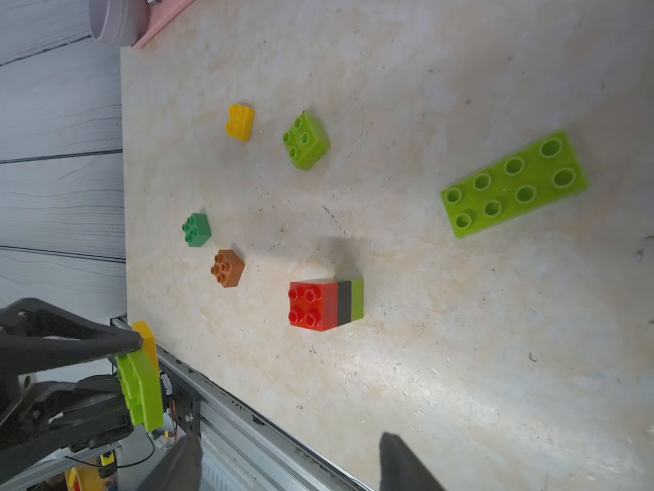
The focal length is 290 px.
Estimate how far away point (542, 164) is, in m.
0.155
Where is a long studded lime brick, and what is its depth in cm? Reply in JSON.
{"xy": [540, 175], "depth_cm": 15.6}
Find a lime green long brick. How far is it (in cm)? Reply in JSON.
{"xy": [139, 377], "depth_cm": 15.1}
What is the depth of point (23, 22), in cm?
52.1
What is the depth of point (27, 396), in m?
0.177
